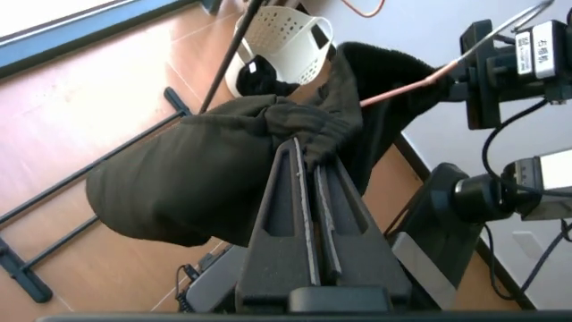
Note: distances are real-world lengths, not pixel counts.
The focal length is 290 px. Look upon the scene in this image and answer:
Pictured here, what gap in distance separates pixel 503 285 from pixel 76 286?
7.341 feet

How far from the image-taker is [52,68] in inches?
43.09

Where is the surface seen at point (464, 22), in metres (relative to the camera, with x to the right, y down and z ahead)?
(0.722, -0.552, 1.129)

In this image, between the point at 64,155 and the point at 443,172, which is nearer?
the point at 443,172

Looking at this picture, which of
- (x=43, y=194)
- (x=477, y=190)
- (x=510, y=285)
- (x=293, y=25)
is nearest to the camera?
(x=477, y=190)

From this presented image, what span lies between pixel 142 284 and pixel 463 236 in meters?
1.026

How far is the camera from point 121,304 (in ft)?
3.256

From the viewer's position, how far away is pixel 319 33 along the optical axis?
127.8 cm

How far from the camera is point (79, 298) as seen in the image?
0.952 meters

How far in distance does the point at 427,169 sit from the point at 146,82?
1.537 m

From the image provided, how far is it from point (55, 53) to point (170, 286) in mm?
994

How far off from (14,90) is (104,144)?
0.346m

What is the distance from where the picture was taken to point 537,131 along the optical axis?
45.98 inches

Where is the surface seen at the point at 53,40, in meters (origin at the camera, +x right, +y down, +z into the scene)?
(-0.864, -0.458, 1.076)

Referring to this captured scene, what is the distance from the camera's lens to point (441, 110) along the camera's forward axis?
1441 millimetres

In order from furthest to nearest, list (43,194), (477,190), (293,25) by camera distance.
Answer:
(293,25) → (43,194) → (477,190)

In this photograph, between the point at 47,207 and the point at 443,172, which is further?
the point at 47,207

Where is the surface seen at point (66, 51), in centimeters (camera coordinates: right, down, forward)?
(-85.4, -43.8, 112.9)

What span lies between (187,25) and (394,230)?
1.342 m

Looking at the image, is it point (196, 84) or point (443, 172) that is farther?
point (196, 84)

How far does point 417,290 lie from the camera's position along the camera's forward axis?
0.475 m

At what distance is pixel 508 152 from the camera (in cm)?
128.8

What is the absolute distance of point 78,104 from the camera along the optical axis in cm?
109.8
